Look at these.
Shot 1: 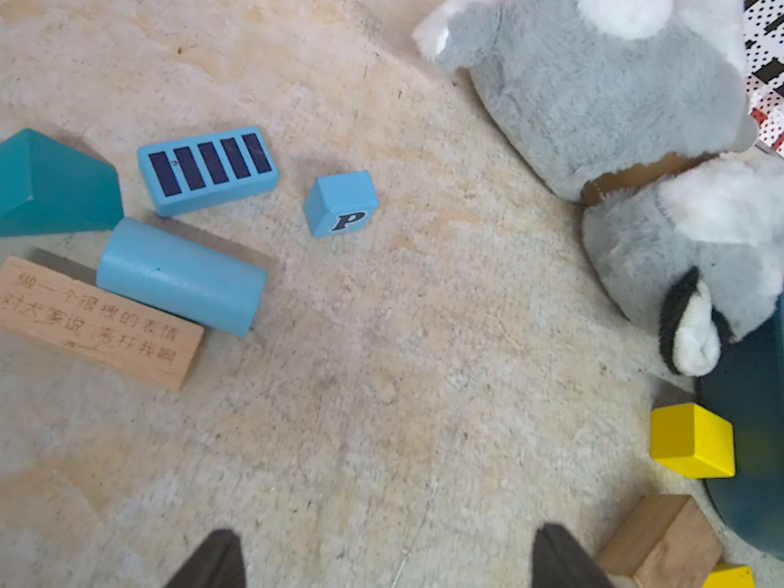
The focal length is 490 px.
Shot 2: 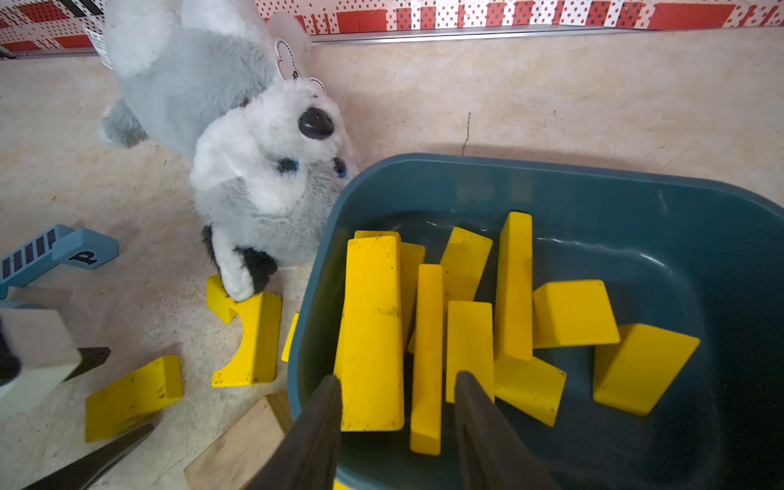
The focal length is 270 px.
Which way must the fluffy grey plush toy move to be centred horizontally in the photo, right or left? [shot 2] right
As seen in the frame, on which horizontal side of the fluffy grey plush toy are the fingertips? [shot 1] left
